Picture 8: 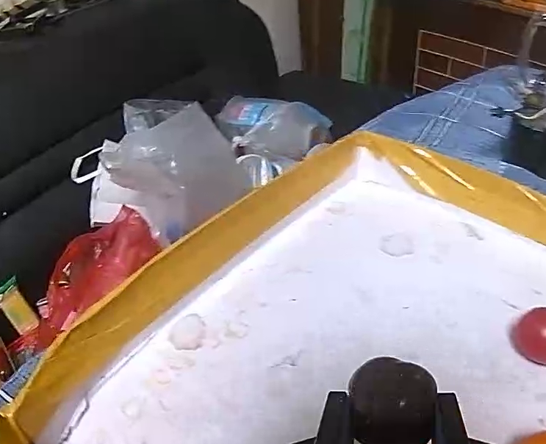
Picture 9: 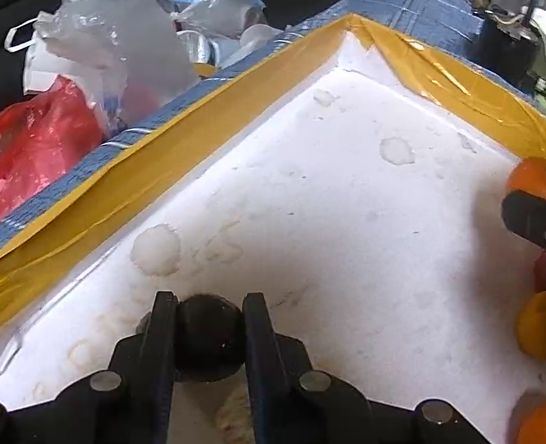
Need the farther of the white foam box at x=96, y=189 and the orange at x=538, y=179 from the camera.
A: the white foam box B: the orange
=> B
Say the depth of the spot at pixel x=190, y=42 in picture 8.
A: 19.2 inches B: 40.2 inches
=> B
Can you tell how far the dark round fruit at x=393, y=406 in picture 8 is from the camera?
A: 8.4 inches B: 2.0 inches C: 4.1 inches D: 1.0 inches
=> C
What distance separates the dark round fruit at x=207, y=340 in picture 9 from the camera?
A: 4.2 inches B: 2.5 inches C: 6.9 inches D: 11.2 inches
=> A
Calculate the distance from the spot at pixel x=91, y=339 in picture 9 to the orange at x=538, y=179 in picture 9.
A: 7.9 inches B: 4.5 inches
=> A
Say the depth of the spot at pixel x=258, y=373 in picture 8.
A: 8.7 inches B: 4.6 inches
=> A
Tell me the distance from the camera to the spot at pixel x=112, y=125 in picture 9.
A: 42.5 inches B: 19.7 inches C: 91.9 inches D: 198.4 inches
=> B
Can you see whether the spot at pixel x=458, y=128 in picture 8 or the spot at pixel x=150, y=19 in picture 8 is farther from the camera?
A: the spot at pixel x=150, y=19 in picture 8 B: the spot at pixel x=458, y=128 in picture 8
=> A
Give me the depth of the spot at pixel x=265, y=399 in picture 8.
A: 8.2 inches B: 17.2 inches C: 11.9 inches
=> A
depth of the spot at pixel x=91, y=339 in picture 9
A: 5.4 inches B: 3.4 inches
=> A
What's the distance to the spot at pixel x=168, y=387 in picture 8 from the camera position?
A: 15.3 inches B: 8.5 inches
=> B
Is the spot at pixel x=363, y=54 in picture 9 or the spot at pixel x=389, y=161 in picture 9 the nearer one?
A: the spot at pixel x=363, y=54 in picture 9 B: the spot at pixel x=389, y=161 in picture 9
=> B
